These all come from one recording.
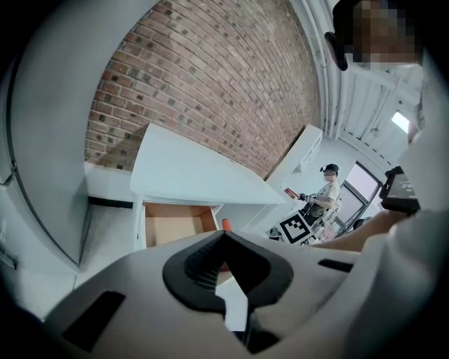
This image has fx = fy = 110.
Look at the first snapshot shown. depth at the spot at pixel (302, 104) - 110 cm
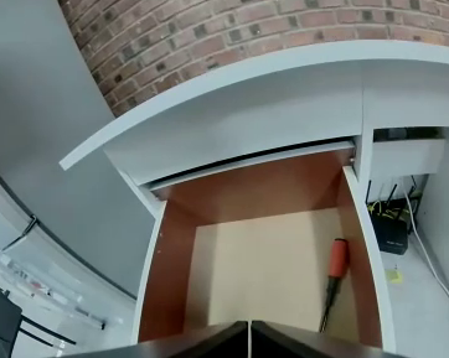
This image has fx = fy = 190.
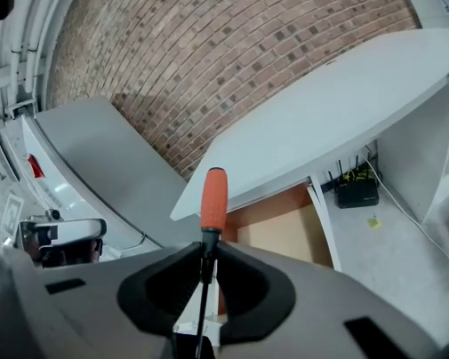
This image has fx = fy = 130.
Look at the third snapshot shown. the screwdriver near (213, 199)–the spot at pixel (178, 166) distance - 93 cm
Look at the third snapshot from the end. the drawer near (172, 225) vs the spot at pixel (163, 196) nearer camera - The spot at pixel (163, 196)
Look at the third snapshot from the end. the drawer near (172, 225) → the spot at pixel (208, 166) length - 31 cm
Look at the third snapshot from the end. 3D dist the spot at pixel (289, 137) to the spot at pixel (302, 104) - 53 cm
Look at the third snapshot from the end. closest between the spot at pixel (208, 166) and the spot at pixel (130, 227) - The spot at pixel (208, 166)
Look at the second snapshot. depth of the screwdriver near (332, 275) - 21 cm
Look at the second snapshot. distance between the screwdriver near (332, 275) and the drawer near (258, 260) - 12 cm
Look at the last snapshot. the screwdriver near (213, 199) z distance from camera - 12 cm
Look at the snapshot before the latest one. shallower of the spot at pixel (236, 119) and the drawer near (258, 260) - The spot at pixel (236, 119)
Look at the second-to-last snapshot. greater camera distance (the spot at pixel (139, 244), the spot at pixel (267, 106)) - The spot at pixel (139, 244)
